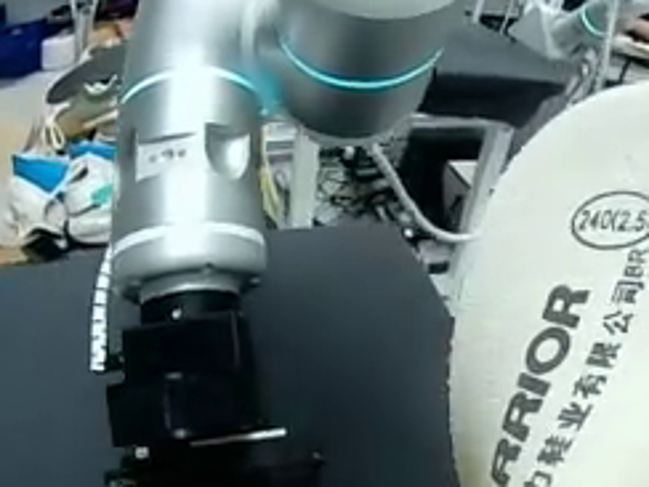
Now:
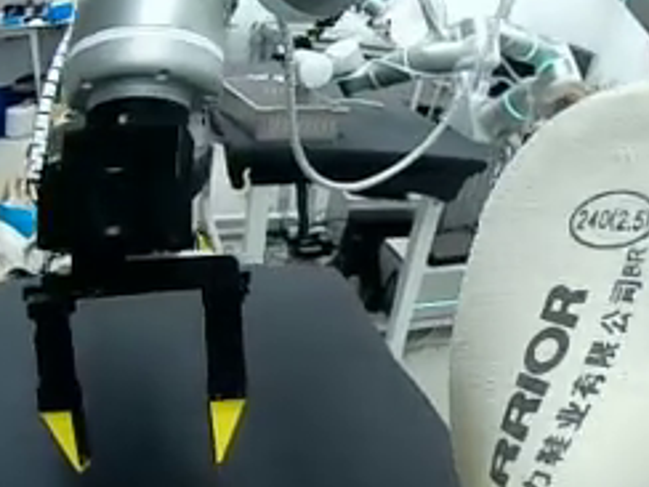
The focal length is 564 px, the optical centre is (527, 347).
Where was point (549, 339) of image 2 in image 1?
moved
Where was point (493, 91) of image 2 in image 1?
[568, 5]
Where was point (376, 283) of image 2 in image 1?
[438, 207]
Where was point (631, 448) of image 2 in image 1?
moved
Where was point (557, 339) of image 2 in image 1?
moved
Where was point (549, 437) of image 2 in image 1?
moved
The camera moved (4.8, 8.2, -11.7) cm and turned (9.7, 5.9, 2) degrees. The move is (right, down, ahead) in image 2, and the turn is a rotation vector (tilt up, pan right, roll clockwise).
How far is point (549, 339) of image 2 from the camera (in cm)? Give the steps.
Same point in image 1: it moved, so can't triangulate
Depth by eye ≈ 9.8 cm
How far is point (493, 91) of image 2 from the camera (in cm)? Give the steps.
Same point in image 1: (568, 5)
Lens distortion: too large to triangulate
Depth by eye ≈ 198.7 cm
